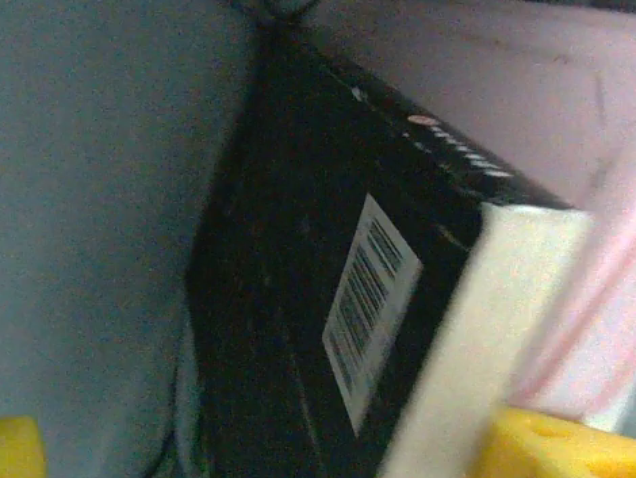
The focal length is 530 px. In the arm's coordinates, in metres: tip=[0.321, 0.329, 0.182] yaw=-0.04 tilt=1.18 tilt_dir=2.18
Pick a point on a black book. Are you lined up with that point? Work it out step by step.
Black book: pixel (376, 272)
Spot straight below the gripper: (327, 436)
Error right in the image ≈ 0.019 m
Error up in the image ≈ 0.028 m
Image right, in the arm's axes = (cos(yaw), sin(yaw)) = (cos(-0.04), sin(-0.04)) = (0.999, -0.040)
Image up, in the arm's axes = (-sin(yaw), cos(yaw)) = (0.040, 0.999)
Move = error right * image right + error up * image up = 0.019 * (0.999, -0.040) + 0.028 * (0.040, 0.999) = (0.020, 0.027) m
New position = tip + move = (0.321, 0.329) + (0.020, 0.027) = (0.341, 0.356) m
Length of the move = sqrt(0.020^2 + 0.027^2) = 0.034 m
Lined up (within 0.02 m)? 0.034 >= 0.02, so no
